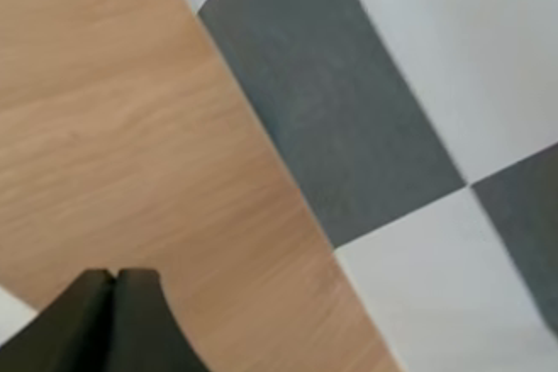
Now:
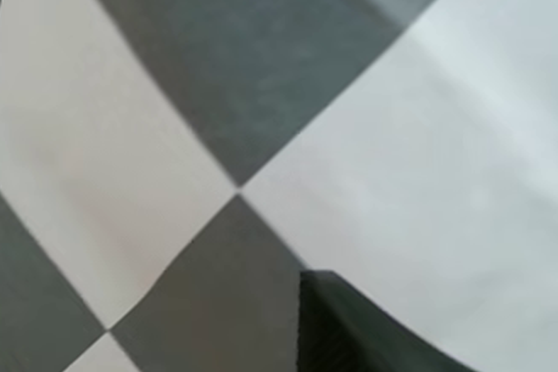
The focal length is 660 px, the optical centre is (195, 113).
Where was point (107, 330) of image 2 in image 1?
[468, 184]
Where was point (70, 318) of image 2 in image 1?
[421, 163]
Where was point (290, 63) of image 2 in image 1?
out of view
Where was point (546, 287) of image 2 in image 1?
out of view
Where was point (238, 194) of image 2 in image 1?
out of view
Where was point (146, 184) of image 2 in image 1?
out of view
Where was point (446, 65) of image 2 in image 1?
out of view
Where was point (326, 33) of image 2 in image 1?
out of view
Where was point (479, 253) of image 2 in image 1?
out of view
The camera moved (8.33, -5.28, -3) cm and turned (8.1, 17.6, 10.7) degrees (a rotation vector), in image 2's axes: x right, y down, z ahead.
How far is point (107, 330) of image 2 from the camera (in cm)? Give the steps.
Same point in image 1: (468, 184)
Lens distortion: small
With the camera's turn undone = (468, 184) rotated by (-8.1, -17.6, -10.7) degrees = (271, 240)
Shift in x = 271 − 107 = 164 px
Pixels from centre = 271 − 195 = 76 px
Depth = (focal length × move right − pixels from centre × move ahead) ÷ shift = (660 × 8.33 − 76 × (-3)) ÷ 164 = (5497.8 − (-228)) ÷ 164 = 5725.8 ÷ 164 = 34.9 cm
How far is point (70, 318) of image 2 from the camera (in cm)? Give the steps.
Same point in image 1: (421, 163)
Lens distortion: small
With the camera's turn undone = (421, 163) rotated by (-8.1, -17.6, -10.7) degrees = (226, 230)
Shift in x = 226 − 70 = 156 px
Pixels from centre = 226 − 195 = 31 px
Depth = (focal length × move right − pixels from centre × move ahead) ÷ shift = (660 × 8.33 − 31 × (-3)) ÷ 156 = (5497.8 − (-93)) ÷ 156 = 5590.8 ÷ 156 = 35.8 cm
